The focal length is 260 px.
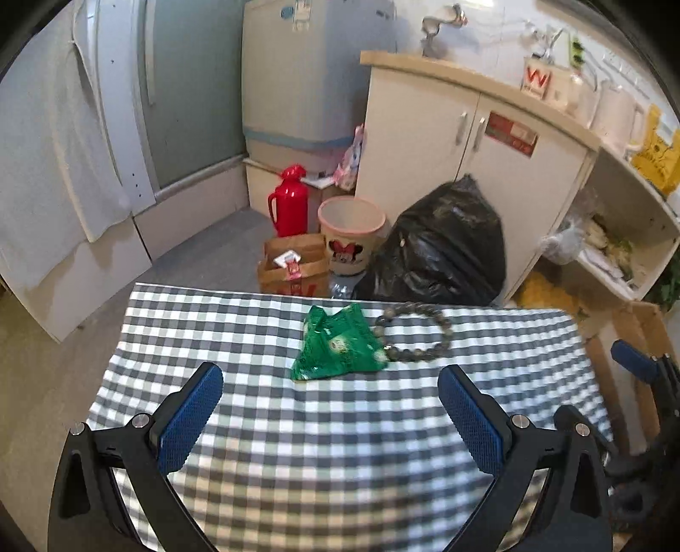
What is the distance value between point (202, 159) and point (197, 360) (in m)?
1.064

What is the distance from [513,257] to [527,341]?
0.588 metres

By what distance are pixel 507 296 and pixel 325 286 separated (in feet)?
2.092

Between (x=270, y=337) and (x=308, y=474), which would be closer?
(x=308, y=474)

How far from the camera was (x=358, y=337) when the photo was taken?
21.8 centimetres

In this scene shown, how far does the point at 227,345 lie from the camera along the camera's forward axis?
0.217 meters

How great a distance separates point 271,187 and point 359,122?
1.572 ft

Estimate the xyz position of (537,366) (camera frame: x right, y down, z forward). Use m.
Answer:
(0.234, 0.085, 0.218)

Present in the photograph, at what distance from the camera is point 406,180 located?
2.572 feet

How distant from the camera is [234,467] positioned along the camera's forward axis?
15.2 centimetres

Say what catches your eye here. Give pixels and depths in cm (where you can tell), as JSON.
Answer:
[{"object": "brown paper bag", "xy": [293, 268], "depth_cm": 66.9}, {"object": "crumpled green packet", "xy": [336, 344], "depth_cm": 20.2}, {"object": "open cardboard box", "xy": [638, 323]}, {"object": "Minnie-print bin", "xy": [351, 238], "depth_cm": 83.5}, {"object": "full black bag", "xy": [442, 246], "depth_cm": 67.7}, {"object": "red flask", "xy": [289, 204], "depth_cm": 86.1}]

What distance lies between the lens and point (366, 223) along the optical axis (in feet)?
3.055

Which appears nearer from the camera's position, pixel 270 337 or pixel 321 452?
pixel 321 452

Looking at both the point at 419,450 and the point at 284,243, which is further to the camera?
the point at 284,243

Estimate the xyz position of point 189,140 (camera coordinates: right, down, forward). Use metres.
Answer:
(-0.575, -0.619, 0.831)

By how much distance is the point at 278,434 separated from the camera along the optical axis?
0.174 meters

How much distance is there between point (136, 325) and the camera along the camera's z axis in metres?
0.212

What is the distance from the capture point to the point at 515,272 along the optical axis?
70.2cm
